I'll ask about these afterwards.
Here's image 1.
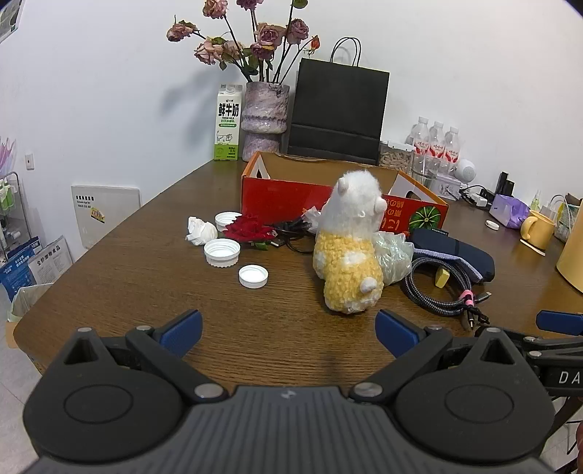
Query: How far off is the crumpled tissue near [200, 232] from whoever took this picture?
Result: Close to 32.9 cm.
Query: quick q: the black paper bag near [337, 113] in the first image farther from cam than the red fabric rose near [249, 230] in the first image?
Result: Yep.
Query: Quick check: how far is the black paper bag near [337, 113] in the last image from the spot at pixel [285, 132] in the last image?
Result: I'd say 16.9 cm.
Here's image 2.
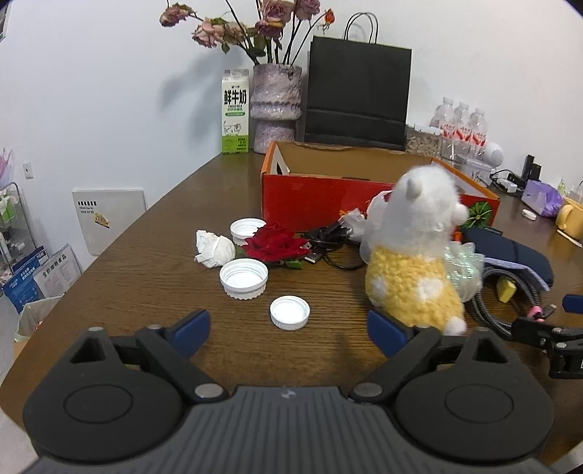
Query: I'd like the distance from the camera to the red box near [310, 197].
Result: The depth is 29.3 cm.
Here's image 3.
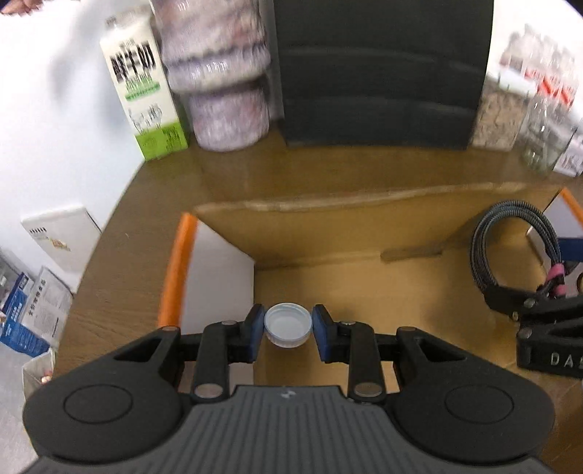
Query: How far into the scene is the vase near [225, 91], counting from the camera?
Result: It's 28.2 cm away.
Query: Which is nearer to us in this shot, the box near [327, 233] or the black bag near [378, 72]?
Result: Pretty sure it's the box.
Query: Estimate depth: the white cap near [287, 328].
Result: 14.1 cm from the camera.
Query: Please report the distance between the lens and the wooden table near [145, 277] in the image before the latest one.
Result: 24.4 cm, roughly.
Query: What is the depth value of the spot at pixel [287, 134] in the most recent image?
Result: I'd estimate 32.4 cm.
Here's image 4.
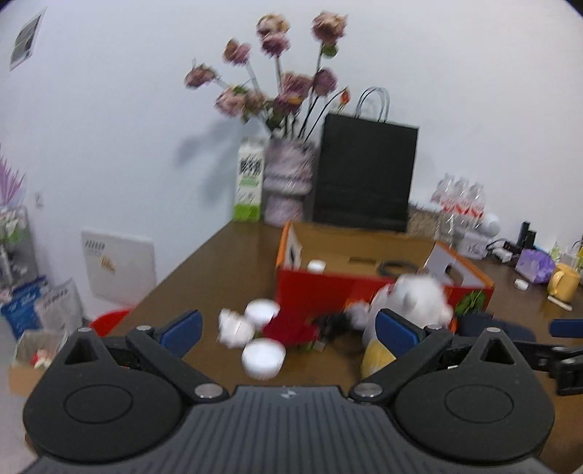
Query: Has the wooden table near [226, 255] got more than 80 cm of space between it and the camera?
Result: Nope.
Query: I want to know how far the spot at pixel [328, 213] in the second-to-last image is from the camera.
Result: The depth is 17.1 cm.
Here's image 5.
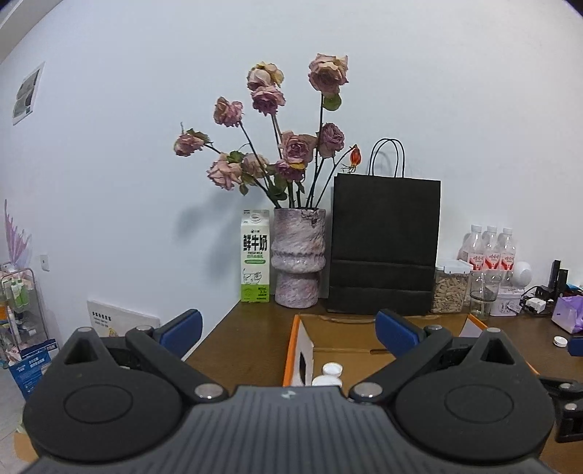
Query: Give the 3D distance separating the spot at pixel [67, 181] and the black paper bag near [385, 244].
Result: roughly 126.0 cm
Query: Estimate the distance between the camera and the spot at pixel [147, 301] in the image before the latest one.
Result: Approximately 34.0 cm.
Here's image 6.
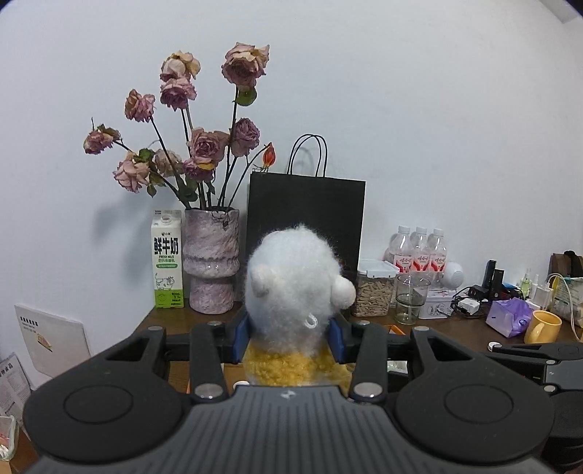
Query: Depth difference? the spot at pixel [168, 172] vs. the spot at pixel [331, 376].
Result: By about 40.9 cm.
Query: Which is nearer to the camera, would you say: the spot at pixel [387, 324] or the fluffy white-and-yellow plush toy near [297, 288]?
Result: Closer: the fluffy white-and-yellow plush toy near [297, 288]
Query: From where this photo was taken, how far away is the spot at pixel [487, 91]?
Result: It's about 65.7 cm away.
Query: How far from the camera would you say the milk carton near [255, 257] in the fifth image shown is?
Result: 67.2 cm, roughly.
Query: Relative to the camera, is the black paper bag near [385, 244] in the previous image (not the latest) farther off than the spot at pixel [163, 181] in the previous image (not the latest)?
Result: Nope.
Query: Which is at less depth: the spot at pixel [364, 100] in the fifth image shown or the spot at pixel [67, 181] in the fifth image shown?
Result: The spot at pixel [364, 100] in the fifth image shown is closest.
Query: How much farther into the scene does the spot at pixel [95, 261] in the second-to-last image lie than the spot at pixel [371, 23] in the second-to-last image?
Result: Looks like 28.8 cm.
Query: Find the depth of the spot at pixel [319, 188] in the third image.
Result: Close to 28.5 cm.
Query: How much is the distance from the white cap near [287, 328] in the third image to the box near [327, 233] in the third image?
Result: approx 7.5 cm
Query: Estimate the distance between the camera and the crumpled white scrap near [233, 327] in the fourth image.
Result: Maybe 28.5 cm.
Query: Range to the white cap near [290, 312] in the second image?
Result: 20.7 cm from the camera.
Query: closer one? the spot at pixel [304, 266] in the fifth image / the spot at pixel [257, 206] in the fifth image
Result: The spot at pixel [304, 266] in the fifth image is nearer the lens.
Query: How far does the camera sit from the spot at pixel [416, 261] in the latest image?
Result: It's about 69.6 cm away.
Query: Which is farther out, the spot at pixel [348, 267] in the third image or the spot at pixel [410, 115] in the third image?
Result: I think the spot at pixel [410, 115] in the third image.
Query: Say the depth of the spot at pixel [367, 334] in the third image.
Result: About 9.4 cm.
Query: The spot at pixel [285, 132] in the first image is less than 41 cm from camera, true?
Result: Nope.
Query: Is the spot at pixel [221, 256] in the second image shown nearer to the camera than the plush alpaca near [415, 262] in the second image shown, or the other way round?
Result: The plush alpaca near [415, 262] in the second image shown is nearer the lens.
